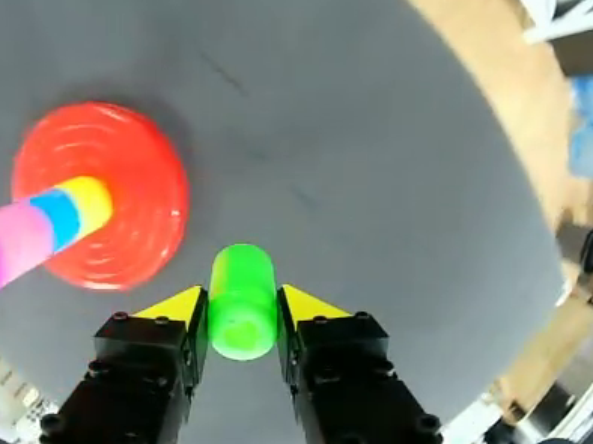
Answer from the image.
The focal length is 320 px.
I need the width of the green cylinder. In centimeters, please. Answer: About 2.3 cm.
